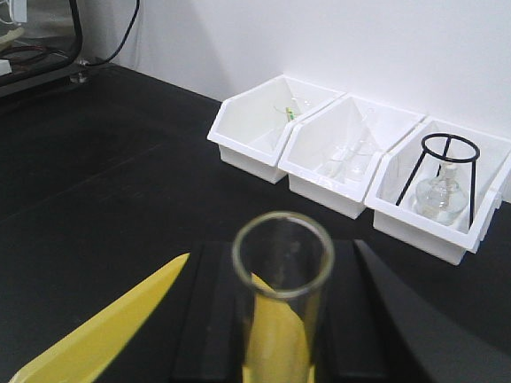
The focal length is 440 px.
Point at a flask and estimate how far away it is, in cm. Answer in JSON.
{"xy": [440, 197], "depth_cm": 68.8}
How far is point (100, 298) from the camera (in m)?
0.558
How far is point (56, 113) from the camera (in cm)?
100.8
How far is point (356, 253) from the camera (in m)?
0.108
